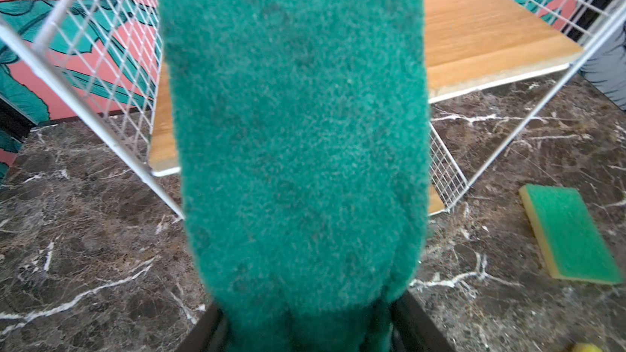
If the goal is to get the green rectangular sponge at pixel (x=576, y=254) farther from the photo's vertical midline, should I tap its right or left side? left
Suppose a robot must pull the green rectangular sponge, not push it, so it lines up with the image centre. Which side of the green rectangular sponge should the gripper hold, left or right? left
